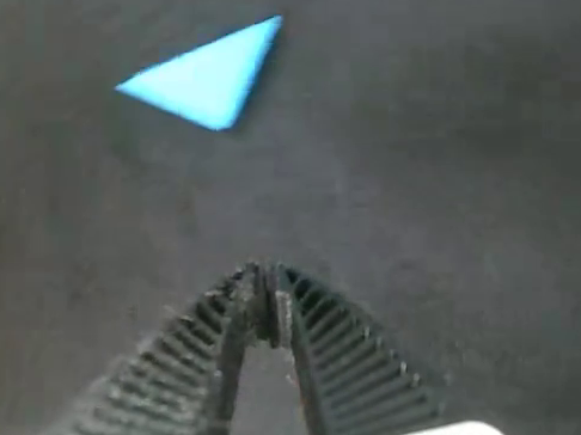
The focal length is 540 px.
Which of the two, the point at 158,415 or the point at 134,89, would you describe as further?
the point at 134,89

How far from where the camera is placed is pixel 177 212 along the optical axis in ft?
0.601

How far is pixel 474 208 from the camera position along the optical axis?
0.178 metres

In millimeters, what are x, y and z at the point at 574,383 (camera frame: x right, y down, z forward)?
(98, 57, 188)

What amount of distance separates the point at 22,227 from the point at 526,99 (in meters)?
0.172

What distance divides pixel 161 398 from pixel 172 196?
0.103 meters

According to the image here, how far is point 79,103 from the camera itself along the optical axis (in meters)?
0.178

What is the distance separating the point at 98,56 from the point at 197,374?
12.3 cm

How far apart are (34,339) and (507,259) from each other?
0.541 feet

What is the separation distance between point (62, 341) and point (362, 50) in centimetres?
14.2

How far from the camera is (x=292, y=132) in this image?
17.6 cm

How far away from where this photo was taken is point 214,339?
101mm

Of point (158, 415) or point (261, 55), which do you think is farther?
point (261, 55)

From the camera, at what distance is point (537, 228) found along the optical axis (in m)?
0.179

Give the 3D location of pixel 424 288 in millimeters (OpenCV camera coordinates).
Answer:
(46, 24, 184)

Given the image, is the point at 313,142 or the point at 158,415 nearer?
the point at 158,415

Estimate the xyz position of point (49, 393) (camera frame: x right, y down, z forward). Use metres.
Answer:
(-0.085, 0.062, 0.196)

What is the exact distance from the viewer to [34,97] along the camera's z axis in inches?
7.03

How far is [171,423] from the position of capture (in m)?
0.083

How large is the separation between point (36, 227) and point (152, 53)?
7.1 centimetres

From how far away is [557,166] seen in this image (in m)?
0.175
